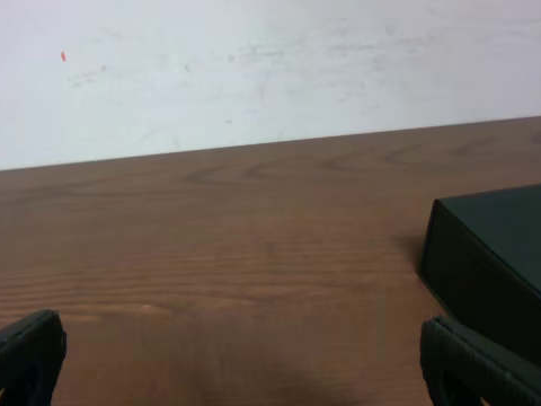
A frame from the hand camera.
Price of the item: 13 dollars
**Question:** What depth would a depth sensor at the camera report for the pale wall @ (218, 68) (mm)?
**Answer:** Approx. 537 millimetres

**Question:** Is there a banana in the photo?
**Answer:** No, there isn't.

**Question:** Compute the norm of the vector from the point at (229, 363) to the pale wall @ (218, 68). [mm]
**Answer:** Approx. 417 millimetres

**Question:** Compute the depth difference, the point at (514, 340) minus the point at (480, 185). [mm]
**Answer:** Approx. -237 millimetres

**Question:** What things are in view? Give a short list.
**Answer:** A wooden surface, a pale wall, a dark box-like object, black gripper fingers

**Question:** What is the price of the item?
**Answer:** 13 dollars

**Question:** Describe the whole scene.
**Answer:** A brown wood-grain surface stretches across the view, with a pale, marked wall behind it. A dark, box-like object sits at the right edge. Black gripper fingers show in the two lower corners.

